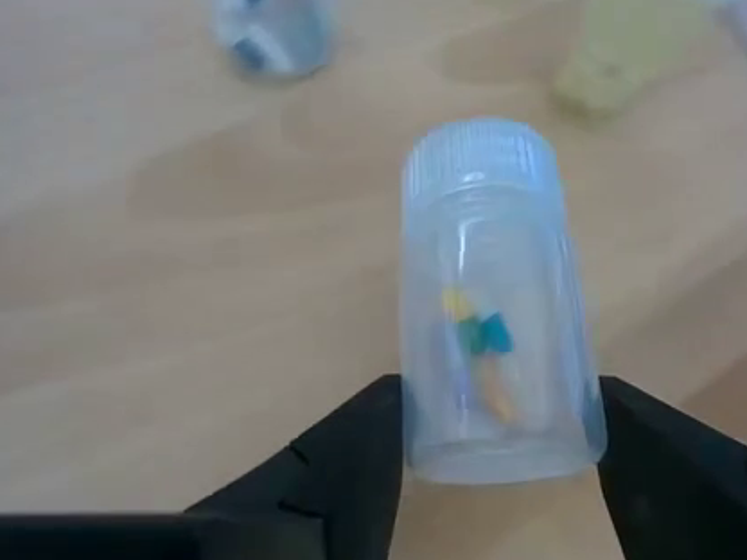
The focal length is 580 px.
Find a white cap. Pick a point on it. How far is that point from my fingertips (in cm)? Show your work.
Where the fingertips would meet: pixel (501, 408), depth ~ 11.0 cm
White cap: pixel (478, 158), depth ~ 10.8 cm
Forward = object depth - fingertip depth = 10.8 - 11.0 = -0.2 cm
Right of the fingertips ~ -0.4 cm
Down from the fingertips ~ -4.7 cm
Straight-line distance = sqrt(forward**2 + right**2 + down**2) = sqrt((-0.2)**2 + (-0.4)**2 + (-4.7)**2) = 4.7 cm
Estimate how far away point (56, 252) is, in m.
0.13
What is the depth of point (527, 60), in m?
0.18
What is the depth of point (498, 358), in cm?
9.0
